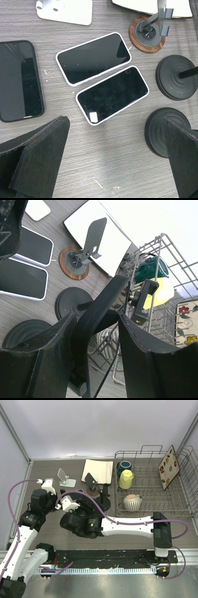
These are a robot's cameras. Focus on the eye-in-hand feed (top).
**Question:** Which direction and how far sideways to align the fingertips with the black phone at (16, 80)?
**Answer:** 18.5 cm to the left to line up with the black phone at (16, 80).

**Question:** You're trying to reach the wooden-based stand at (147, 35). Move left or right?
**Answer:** It's right for the wooden-based stand at (147, 35).

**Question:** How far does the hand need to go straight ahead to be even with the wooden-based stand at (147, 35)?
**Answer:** About 27.4 cm.

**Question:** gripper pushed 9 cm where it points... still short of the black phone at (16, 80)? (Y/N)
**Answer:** Y.

